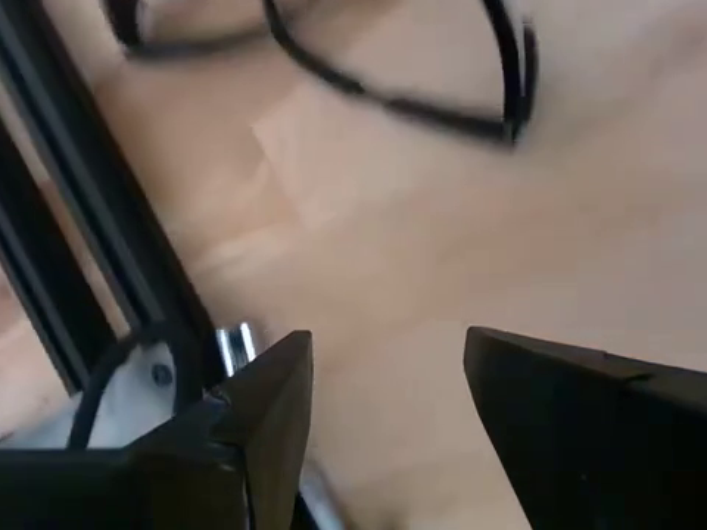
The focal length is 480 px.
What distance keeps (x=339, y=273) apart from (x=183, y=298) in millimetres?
65

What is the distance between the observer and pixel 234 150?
17.2 centimetres

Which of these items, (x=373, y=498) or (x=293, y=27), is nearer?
(x=293, y=27)

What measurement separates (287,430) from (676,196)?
0.11m

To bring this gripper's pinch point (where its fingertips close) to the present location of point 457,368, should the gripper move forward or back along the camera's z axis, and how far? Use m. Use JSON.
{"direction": "forward", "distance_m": 0.045}

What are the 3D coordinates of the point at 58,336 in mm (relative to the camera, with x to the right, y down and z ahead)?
(-127, 31, 201)

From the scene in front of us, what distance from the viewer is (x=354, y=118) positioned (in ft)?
0.50

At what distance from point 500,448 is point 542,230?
7.1 centimetres

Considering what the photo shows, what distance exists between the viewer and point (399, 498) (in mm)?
172

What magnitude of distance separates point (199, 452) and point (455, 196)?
0.367 feet

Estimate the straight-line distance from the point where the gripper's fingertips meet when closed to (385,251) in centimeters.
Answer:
5.3

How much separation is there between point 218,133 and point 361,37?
6.2 cm

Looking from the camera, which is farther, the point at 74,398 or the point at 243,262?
the point at 74,398

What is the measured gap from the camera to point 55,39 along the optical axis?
0.19 m

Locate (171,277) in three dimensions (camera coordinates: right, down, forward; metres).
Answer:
(-0.071, 0.005, 0.185)

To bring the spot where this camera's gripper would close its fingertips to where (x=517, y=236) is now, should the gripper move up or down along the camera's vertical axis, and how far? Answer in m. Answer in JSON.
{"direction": "up", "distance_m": 0.029}

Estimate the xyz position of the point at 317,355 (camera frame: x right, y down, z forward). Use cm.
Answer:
(-1.3, 3.3, 17.4)

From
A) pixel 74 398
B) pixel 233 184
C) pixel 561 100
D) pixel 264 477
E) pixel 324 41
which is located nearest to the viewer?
pixel 264 477

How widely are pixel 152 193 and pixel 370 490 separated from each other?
143 mm

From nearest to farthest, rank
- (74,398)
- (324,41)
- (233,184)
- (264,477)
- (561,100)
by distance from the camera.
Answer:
(264,477) < (561,100) < (324,41) < (233,184) < (74,398)

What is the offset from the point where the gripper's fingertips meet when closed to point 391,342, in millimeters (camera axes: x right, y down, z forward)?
(4, 6, 52)

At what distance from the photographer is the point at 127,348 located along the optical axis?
0.18m

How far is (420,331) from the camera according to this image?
157 mm

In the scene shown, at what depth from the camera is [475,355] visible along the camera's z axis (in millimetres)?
100

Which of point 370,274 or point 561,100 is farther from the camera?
point 370,274

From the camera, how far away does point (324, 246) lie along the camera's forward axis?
165 mm

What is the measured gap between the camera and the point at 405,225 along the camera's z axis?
152 millimetres
